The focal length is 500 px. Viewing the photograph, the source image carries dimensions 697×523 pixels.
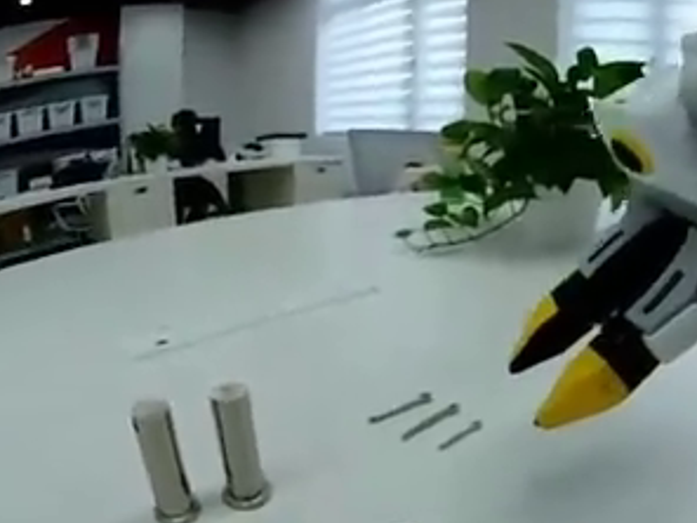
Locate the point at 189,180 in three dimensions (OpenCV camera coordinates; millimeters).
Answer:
(-1234, -674, 3759)

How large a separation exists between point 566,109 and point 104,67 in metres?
5.238

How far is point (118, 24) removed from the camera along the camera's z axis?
4725mm

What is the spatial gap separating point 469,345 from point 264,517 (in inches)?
10.08

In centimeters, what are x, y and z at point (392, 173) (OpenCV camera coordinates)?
(15.4, -32.2, 178.1)

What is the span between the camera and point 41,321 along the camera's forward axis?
0.508 m

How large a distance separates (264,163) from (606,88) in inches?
115.77

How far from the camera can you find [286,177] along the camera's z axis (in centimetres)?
352.0

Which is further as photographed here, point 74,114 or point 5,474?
point 74,114

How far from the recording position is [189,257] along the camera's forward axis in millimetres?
753

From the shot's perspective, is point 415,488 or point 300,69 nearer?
point 415,488

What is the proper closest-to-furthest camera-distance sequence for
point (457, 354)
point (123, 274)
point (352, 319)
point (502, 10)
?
point (457, 354), point (352, 319), point (123, 274), point (502, 10)

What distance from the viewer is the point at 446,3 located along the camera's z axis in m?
3.207

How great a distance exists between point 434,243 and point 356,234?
148mm

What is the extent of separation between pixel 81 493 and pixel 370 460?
175mm

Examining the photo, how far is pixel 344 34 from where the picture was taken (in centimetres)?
417.0

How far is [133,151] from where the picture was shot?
331.8cm

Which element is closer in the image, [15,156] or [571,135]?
[571,135]

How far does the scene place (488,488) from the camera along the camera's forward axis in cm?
24.3

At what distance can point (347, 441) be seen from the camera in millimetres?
291

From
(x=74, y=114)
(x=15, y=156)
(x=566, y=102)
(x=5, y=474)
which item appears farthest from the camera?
(x=74, y=114)

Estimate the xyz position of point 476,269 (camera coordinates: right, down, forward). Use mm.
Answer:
(173, 8, 663)

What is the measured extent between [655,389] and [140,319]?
503 millimetres
